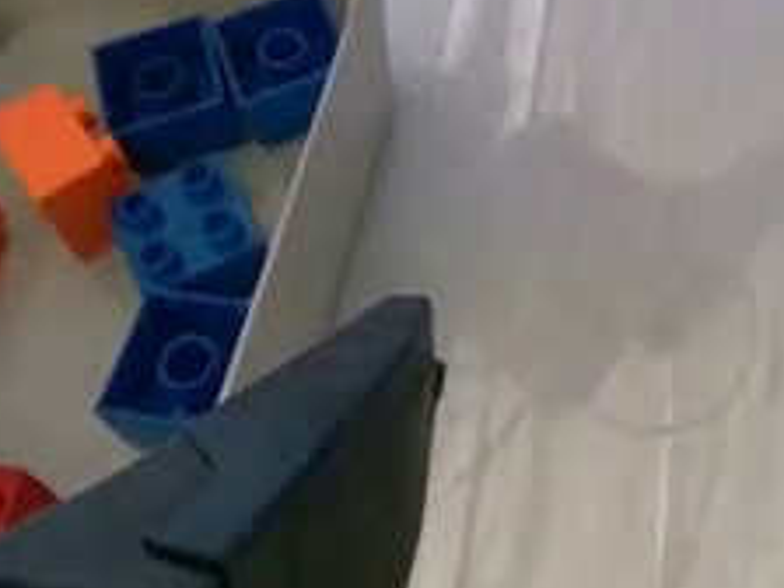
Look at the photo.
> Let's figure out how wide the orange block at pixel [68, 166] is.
2.4 cm
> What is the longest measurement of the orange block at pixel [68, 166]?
3.8 cm
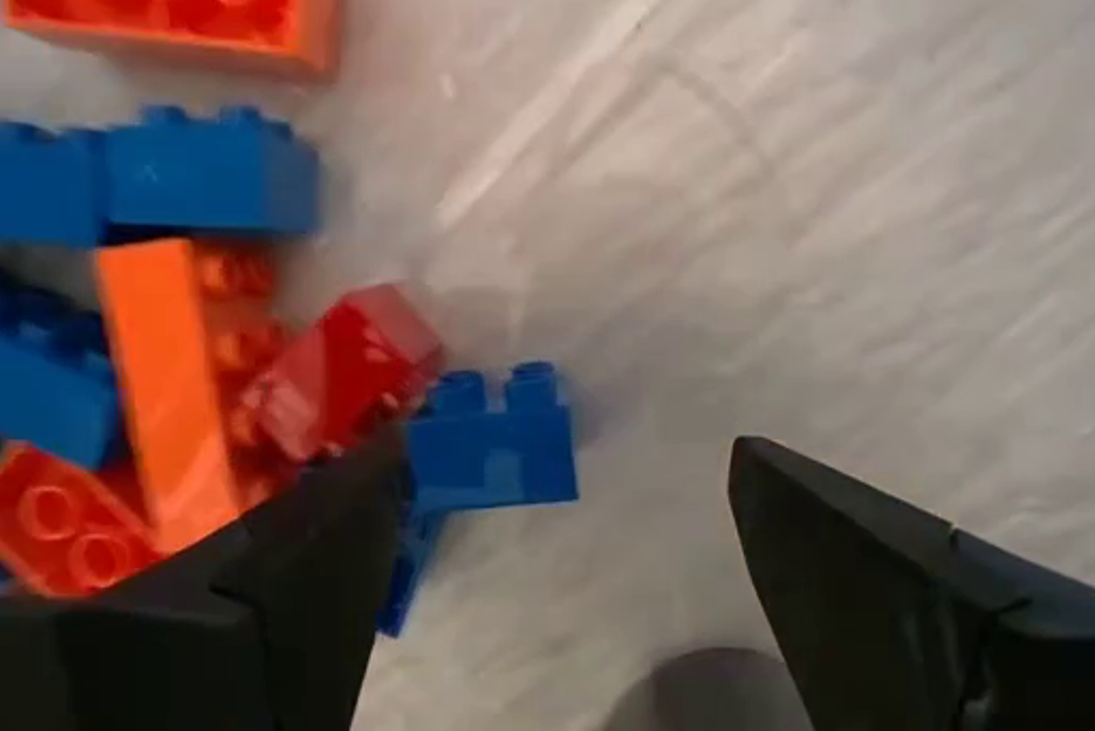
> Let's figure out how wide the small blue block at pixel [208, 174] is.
2.0 cm
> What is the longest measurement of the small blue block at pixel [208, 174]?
4.3 cm
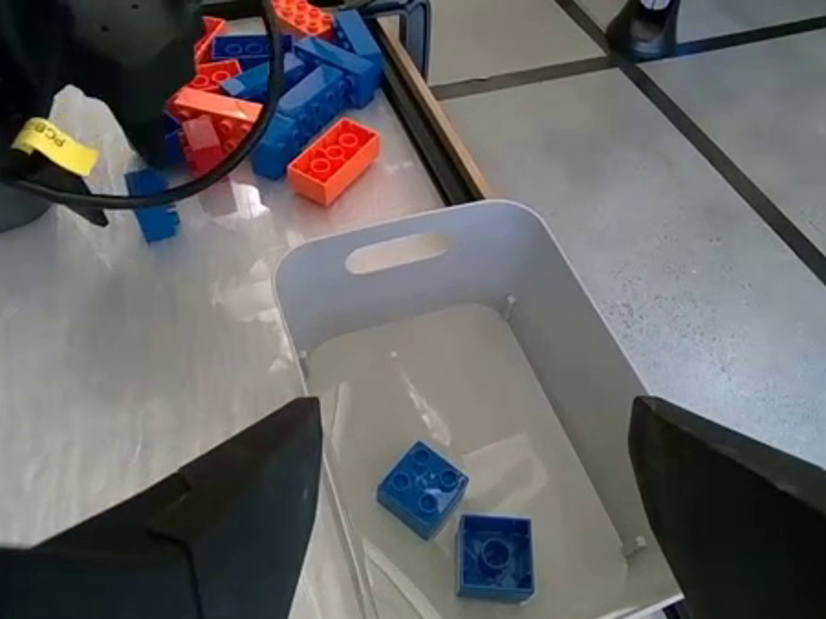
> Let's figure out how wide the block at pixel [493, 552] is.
3.3 cm
